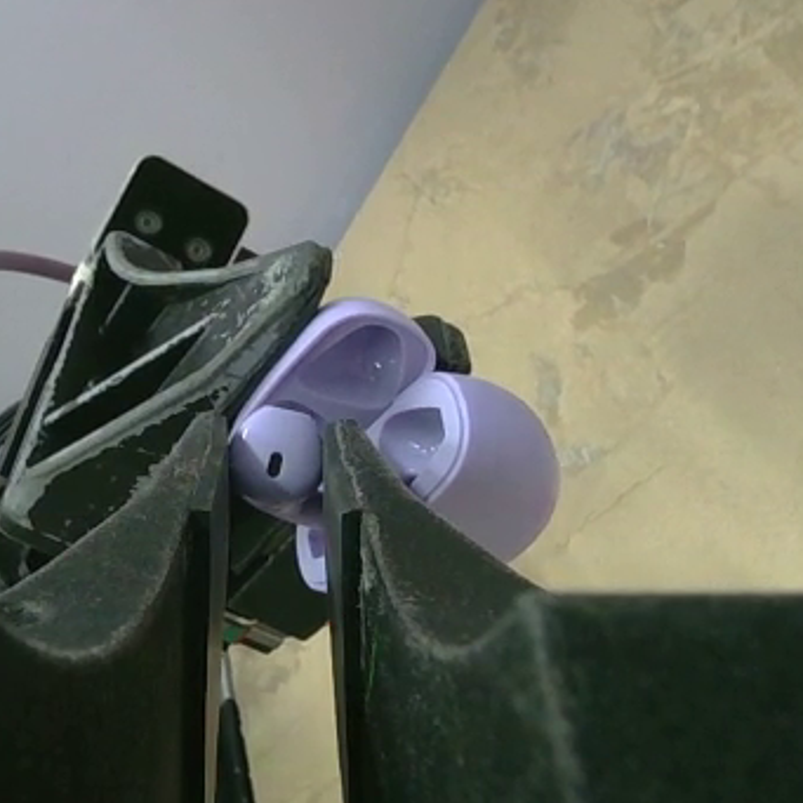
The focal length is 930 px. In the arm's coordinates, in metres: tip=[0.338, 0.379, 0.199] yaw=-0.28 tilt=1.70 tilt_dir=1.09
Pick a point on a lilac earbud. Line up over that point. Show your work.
Lilac earbud: pixel (279, 441)
Going straight down, the gripper lands at: (279, 435)
Error right in the image: about 0.002 m
Error up in the image: about -0.005 m
Image right, in the arm's axes = (cos(yaw), sin(yaw)) = (cos(-0.28), sin(-0.28)) = (0.961, -0.276)
Image up, in the arm's axes = (-sin(yaw), cos(yaw)) = (0.276, 0.961)
Move = error right * image right + error up * image up = 0.002 * (0.961, -0.276) + (-0.005) * (0.276, 0.961) = (0.001, -0.005) m
Target = tip + move = (0.338, 0.379) + (0.001, -0.005) = (0.339, 0.374) m
Distance to move = sqrt(0.001^2 + (-0.005)^2) = 0.005 m
Lined up before moving (within 0.02 m)? 0.005 < 0.02, so yes
